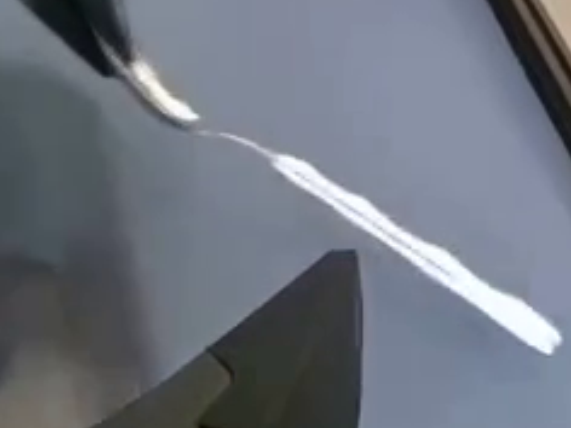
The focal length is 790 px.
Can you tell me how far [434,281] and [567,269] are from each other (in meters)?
0.063

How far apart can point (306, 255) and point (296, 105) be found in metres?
0.078

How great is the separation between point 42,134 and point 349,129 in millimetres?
125

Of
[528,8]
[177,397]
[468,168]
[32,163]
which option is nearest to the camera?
[177,397]

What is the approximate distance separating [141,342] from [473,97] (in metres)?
0.200

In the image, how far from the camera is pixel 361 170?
1.103ft

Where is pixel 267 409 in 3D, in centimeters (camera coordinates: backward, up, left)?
(-6.7, -1.6, 0.1)

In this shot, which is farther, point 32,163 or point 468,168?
point 468,168

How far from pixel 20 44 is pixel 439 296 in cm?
19.9

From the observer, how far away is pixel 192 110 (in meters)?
0.337

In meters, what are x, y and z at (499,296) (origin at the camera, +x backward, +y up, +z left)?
(-0.311, -0.033, -0.086)

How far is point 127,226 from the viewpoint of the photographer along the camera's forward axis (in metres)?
0.298

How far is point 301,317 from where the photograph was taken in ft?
0.278

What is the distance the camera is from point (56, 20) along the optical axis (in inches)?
10.89

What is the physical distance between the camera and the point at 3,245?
284 mm

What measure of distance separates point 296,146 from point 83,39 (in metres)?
0.097

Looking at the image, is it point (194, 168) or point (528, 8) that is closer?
point (194, 168)

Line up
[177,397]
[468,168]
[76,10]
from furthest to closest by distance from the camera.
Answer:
1. [468,168]
2. [76,10]
3. [177,397]

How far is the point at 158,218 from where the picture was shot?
11.94 inches

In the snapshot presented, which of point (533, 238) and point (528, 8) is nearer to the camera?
point (533, 238)

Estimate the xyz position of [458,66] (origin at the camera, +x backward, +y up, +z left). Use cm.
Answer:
(-39.1, 7.5, -8.8)

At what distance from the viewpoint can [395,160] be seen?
34.3 centimetres

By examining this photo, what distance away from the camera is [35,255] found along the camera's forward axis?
0.933 feet
